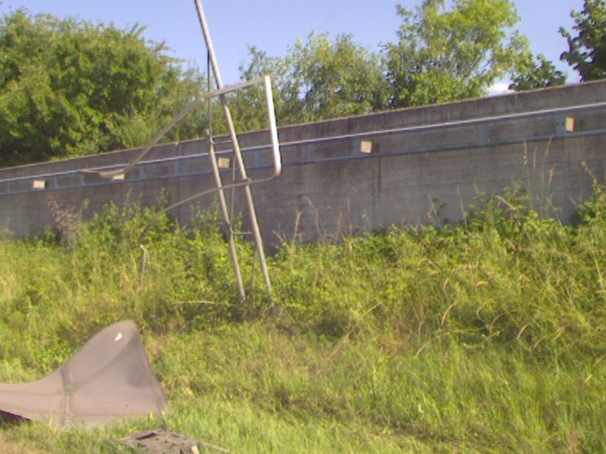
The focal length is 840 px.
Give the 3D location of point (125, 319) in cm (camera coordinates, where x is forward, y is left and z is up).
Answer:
(1050, 225, -112)

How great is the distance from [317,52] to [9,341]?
5600 mm

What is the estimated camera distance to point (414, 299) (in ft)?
27.9

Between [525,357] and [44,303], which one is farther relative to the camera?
[44,303]

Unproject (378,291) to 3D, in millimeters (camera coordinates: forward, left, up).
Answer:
(8901, -786, -658)

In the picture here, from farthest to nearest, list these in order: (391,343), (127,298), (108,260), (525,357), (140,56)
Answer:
(140,56) > (108,260) > (127,298) > (391,343) > (525,357)

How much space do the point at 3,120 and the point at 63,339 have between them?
889 centimetres

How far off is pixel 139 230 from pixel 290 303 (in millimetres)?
3881

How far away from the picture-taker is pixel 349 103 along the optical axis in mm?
11768

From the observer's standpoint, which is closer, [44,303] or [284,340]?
[284,340]

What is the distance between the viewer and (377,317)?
27.7ft

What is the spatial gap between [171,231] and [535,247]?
6.34 metres

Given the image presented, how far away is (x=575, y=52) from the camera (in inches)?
407

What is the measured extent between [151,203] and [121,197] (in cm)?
79

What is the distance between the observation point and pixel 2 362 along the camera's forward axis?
33.9 feet

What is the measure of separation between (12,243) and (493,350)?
1061cm

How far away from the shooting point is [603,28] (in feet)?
32.0

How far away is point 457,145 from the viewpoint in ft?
30.9

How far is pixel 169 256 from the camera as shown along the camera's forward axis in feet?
38.3

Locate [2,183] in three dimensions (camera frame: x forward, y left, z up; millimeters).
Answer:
(16383, 6006, 835)

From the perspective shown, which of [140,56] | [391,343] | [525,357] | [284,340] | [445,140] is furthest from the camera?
[140,56]

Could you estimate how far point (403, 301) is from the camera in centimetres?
834

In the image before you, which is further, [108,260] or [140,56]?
[140,56]
